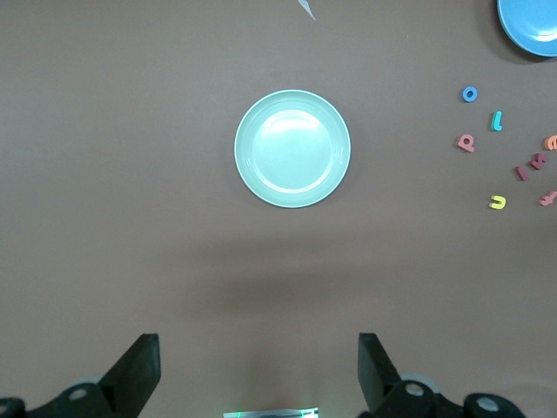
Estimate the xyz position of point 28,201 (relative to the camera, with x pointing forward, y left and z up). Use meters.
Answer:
(0.605, 0.458, 0.020)

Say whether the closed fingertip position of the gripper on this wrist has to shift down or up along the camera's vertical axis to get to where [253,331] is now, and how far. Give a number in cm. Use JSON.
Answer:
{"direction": "down", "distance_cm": 16.9}

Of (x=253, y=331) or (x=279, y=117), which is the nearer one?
(x=279, y=117)

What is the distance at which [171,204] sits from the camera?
611 mm

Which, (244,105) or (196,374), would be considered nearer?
(244,105)

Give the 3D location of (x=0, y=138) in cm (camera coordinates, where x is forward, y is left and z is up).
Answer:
(58.6, 49.2, 12.9)

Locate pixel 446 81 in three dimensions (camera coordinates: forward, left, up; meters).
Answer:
(0.583, -0.289, 0.229)

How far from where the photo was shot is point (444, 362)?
0.675m

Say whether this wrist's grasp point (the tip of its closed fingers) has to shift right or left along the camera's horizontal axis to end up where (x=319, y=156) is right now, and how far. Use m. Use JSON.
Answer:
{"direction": "right", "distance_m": 0.078}

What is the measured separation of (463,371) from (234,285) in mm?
496

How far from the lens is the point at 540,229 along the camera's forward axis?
24.89 inches

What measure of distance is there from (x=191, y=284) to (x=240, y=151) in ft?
0.878

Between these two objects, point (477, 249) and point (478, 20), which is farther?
point (477, 249)

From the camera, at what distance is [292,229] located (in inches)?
24.53

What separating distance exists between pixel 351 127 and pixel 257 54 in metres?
0.204

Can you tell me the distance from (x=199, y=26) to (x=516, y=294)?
0.766 m

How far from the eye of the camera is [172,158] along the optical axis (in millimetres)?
597

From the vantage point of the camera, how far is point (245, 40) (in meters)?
0.566

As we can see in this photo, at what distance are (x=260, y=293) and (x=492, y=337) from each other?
18.54 inches

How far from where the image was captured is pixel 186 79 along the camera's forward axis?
1.886 ft

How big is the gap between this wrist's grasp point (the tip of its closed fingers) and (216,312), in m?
0.514

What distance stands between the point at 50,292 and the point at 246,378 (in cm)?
41.2

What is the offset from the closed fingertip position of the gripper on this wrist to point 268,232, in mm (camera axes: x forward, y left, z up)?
(459, 13, 25)

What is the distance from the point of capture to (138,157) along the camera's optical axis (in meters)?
0.595

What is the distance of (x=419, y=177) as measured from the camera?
2.005 feet
